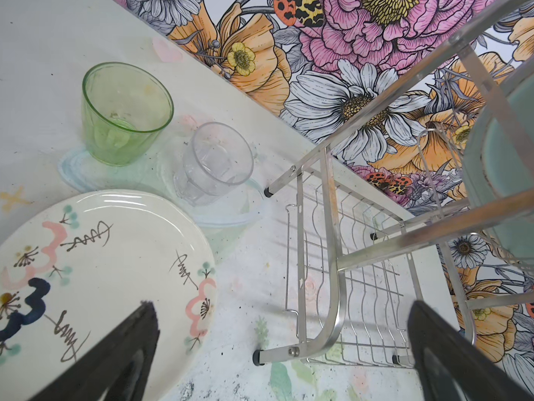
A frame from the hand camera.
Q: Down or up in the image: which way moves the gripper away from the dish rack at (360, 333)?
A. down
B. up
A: B.
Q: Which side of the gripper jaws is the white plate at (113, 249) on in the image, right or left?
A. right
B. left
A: B.
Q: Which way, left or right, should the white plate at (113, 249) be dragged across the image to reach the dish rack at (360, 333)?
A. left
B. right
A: B.
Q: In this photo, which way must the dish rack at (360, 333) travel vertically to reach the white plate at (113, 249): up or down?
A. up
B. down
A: A.
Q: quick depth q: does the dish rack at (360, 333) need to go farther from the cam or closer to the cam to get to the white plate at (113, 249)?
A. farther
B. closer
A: B.
